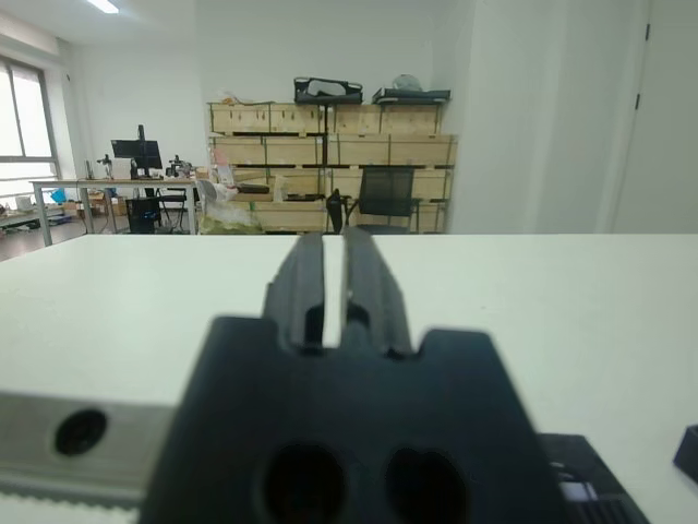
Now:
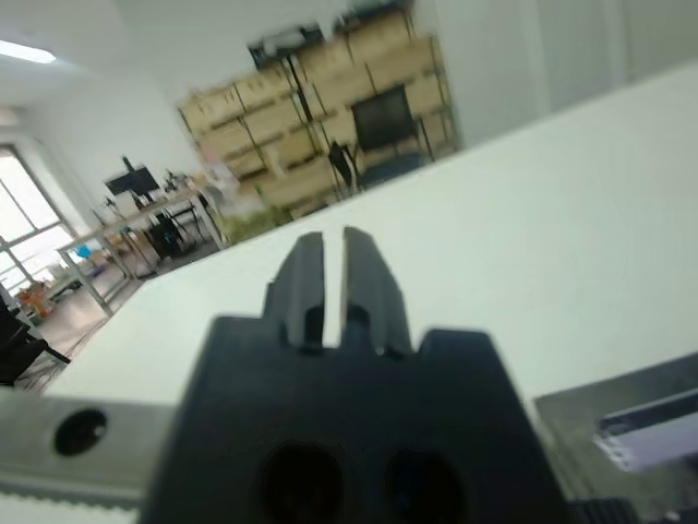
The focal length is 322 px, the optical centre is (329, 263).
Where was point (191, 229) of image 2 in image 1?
[173, 217]
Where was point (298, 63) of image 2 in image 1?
[332, 112]
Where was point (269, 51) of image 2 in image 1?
[312, 92]
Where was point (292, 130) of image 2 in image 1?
[305, 165]
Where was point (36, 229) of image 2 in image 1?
[24, 156]
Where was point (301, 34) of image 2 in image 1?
[344, 88]
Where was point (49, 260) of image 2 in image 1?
[21, 190]
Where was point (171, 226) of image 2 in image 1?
[156, 207]
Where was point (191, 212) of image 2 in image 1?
[181, 201]
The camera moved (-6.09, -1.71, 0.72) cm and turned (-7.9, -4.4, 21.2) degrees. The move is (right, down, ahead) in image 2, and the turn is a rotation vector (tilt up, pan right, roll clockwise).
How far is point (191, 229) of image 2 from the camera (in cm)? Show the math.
Same point in image 1: (173, 217)
Lens distortion: small
Corrected for the turn = (173, 217) rotated by (7.9, 4.4, -21.2) degrees = (186, 229)
Disparity in x = 186 - 191 = -5 px, too small to triangulate
Depth: about 395.8 cm
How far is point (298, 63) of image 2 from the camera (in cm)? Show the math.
Same point in image 1: (332, 112)
Lens distortion: small
Corrected for the turn = (332, 112) rotated by (7.9, 4.4, -21.2) degrees = (290, 61)
Disparity in x = 290 - 298 = -8 px, too small to triangulate
Depth: about 234.4 cm
